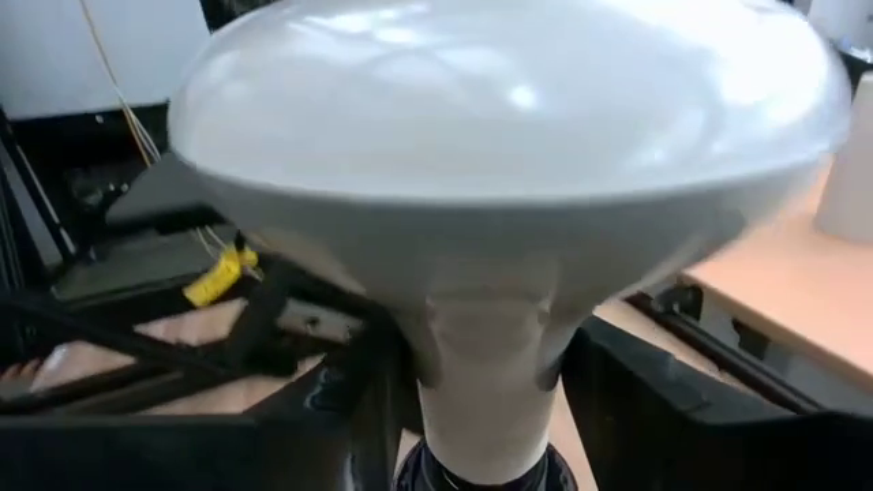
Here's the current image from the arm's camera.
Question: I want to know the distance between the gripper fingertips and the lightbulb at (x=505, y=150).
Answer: 0.063 meters

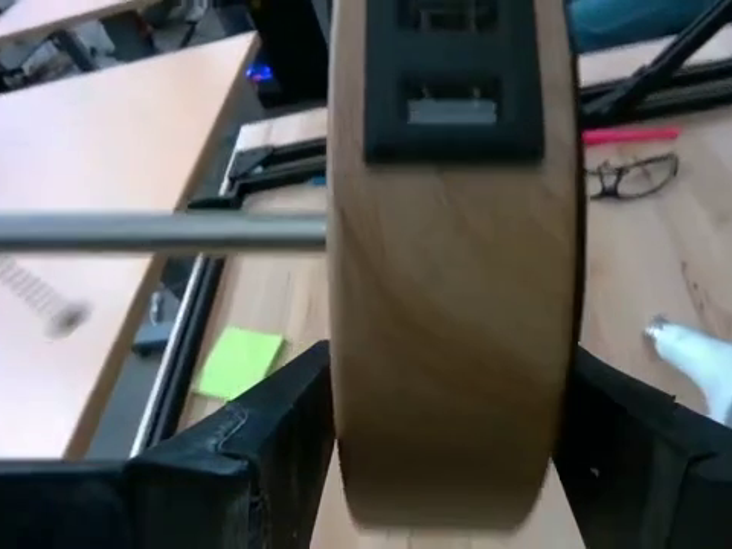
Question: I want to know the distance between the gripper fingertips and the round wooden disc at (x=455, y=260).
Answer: 0.056 meters

